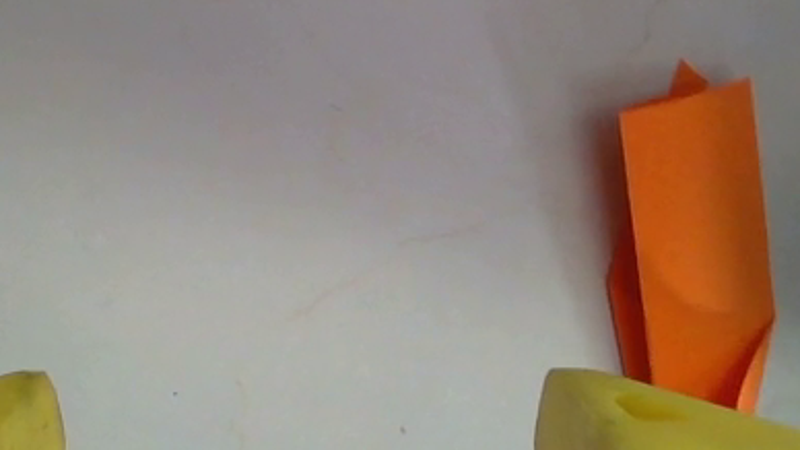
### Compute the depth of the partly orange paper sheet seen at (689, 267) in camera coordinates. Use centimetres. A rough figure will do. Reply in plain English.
I'd estimate 29 centimetres.

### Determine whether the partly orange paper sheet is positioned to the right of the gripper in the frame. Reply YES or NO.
YES.

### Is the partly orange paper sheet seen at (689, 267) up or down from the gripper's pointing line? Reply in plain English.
Move the gripper down.

